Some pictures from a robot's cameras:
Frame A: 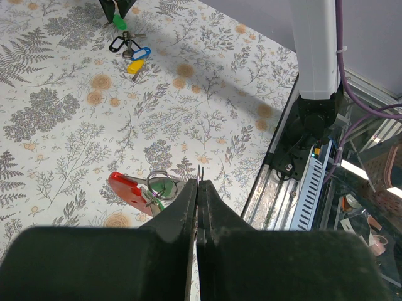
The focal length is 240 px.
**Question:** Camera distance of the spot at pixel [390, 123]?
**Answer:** 25.5 inches

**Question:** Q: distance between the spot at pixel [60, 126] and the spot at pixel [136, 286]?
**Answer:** 19.1 inches

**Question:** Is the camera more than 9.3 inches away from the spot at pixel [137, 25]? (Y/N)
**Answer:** Y

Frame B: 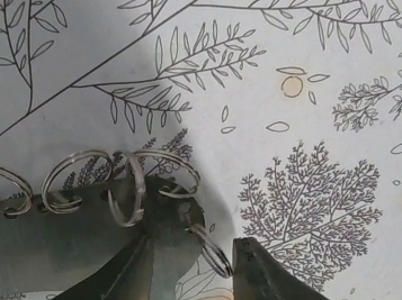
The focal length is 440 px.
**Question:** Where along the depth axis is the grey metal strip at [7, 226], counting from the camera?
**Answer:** 5.5 inches

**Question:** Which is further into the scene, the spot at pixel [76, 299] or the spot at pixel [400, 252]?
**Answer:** The spot at pixel [400, 252]

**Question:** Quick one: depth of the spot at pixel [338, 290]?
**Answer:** 7.0 inches

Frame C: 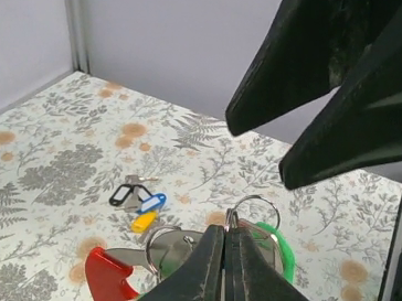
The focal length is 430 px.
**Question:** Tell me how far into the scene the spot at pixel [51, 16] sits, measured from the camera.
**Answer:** 35.3 inches

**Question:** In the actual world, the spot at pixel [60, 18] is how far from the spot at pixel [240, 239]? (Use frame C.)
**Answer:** 35.4 inches

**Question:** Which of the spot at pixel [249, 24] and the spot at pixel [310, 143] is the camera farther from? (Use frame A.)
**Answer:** The spot at pixel [249, 24]

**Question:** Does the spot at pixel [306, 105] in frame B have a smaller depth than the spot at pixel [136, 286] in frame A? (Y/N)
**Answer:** N

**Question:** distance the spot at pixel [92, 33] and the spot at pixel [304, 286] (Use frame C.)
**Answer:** 27.5 inches

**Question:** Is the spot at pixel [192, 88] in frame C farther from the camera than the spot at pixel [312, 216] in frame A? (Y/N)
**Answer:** Y

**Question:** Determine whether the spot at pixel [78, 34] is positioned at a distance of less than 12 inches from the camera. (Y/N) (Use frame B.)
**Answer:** Y

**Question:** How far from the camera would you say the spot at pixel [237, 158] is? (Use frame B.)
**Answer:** 6.0 inches

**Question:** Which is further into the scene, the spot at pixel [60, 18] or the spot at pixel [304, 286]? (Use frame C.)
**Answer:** The spot at pixel [60, 18]

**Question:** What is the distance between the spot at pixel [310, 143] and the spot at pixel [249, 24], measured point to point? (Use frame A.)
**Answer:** 16.1 inches

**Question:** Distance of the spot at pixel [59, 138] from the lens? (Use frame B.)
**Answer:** 5.3 inches

